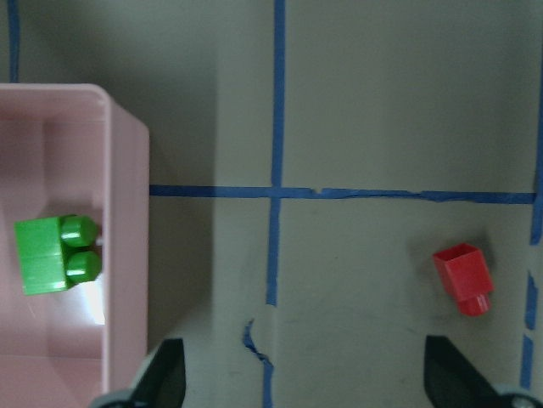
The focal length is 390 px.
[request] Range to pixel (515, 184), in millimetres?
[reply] Roughly 354 millimeters from the viewpoint.
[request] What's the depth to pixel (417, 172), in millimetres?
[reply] It's 355 millimeters away.
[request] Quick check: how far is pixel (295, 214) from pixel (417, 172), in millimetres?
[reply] The distance is about 116 millimeters.
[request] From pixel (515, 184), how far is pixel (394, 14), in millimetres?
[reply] Best guess: 185 millimeters.
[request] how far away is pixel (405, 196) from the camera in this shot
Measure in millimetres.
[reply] Around 357 millimeters.
